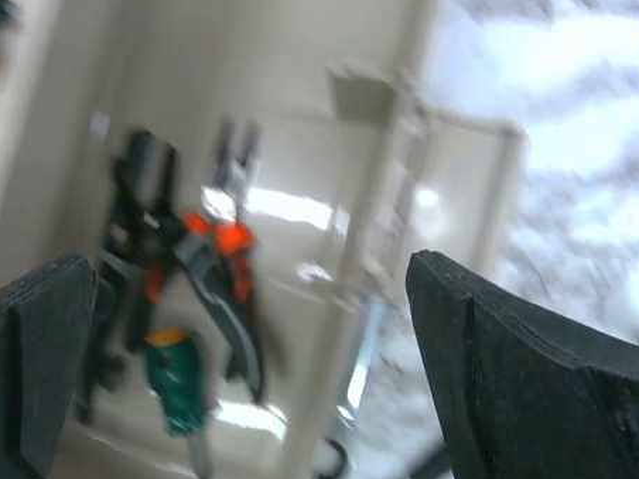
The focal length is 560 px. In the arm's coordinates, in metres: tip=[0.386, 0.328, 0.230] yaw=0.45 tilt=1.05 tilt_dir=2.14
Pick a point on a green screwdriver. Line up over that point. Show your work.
Green screwdriver: pixel (174, 382)
Spot straight below the gripper: (323, 277)
Offset right in the picture ~ -0.086 m
Offset up in the picture ~ -0.060 m
Picture right, in the arm's axes = (cos(yaw), sin(yaw)) = (cos(0.45), sin(0.45)) = (0.900, 0.435)
Picture up, in the arm's axes = (-sin(yaw), cos(yaw)) = (-0.435, 0.900)
Move = offset right * picture right + offset up * picture up = -0.086 * (0.900, 0.435) + (-0.060) * (-0.435, 0.900) = (-0.051, -0.091) m
New position = tip + move = (0.386, 0.328) + (-0.051, -0.091) = (0.335, 0.237) m
Distance to move = sqrt((-0.051)**2 + (-0.091)**2) = 0.104 m
Lined up already (within 0.02 m)? 0.104 >= 0.02, so no
